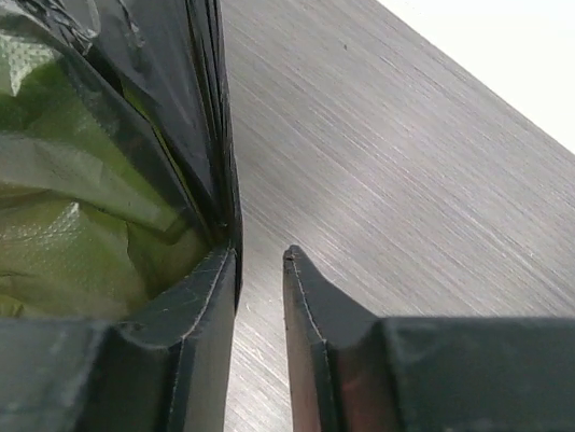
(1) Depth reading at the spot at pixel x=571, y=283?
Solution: about 48.3 cm
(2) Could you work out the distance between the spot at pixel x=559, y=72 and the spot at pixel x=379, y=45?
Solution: about 22.2 cm
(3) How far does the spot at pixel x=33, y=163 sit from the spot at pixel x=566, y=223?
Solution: about 53.5 cm
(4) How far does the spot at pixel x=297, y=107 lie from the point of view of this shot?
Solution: about 48.5 cm
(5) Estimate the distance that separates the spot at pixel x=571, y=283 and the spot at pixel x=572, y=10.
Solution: about 34.5 cm
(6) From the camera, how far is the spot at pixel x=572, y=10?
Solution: about 54.1 cm
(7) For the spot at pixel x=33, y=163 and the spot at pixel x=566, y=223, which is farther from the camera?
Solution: the spot at pixel x=566, y=223
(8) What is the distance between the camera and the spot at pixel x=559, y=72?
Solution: about 52.0 cm
